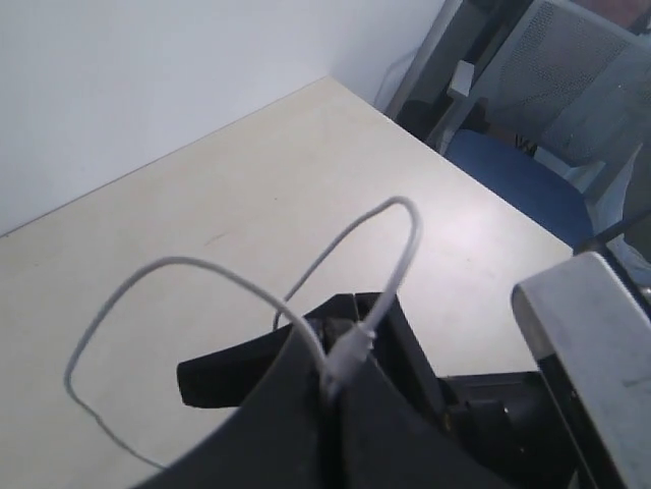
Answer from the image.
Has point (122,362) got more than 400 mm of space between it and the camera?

yes

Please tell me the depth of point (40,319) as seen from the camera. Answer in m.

0.484 m

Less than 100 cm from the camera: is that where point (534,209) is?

no

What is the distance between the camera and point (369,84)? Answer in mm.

1215 mm

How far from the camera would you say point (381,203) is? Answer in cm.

76.8 cm

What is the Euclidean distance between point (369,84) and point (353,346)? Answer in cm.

117.6 cm

